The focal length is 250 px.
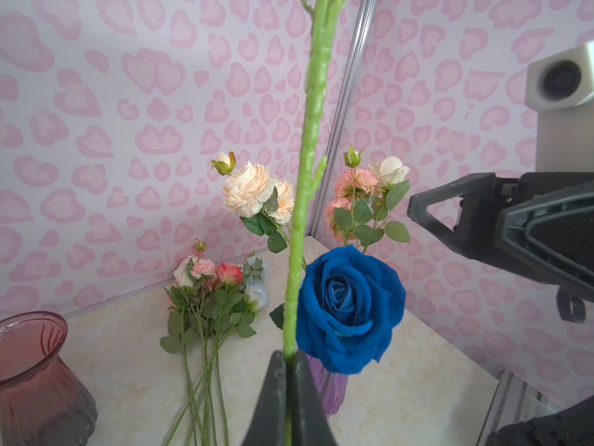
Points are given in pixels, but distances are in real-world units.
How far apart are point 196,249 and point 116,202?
0.796ft

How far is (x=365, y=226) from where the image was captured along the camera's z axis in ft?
1.45

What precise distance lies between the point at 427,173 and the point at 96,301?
96.5 cm

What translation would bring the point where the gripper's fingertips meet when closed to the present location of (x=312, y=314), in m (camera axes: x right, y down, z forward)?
(0.013, -0.002, 0.051)

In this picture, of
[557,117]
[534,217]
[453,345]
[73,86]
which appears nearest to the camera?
[534,217]

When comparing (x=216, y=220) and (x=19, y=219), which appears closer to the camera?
(x=19, y=219)

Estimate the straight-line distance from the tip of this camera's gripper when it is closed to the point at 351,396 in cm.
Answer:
55.7

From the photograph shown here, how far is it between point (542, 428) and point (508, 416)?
0.26 m

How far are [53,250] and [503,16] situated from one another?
110.8 centimetres

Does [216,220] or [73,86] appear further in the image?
[216,220]

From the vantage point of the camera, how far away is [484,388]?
2.079 feet

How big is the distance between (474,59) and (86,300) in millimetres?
1111

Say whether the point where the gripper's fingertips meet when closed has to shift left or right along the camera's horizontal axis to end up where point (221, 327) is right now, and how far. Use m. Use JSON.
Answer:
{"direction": "left", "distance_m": 0.176}

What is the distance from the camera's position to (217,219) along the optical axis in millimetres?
760

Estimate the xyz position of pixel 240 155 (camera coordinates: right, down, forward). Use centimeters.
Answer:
(-16.8, -18.4, 72.3)

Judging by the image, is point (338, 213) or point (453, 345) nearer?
point (338, 213)

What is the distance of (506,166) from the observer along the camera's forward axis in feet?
2.08

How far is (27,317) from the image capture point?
0.32 m

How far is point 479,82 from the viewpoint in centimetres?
63.9

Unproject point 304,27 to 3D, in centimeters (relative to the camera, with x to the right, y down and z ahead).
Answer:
(2.1, -50.4, 69.1)

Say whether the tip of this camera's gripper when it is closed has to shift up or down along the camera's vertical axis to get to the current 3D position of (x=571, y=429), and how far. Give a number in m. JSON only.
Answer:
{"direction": "down", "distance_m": 0.221}

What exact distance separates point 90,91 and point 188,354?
53.2 centimetres

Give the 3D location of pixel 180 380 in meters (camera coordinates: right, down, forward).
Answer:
(-0.236, 0.297, 0.496)

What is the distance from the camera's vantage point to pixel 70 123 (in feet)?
1.47

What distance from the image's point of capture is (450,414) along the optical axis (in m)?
0.56

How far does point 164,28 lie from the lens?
1.599ft

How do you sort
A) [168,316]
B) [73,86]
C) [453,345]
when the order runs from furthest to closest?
[453,345], [168,316], [73,86]
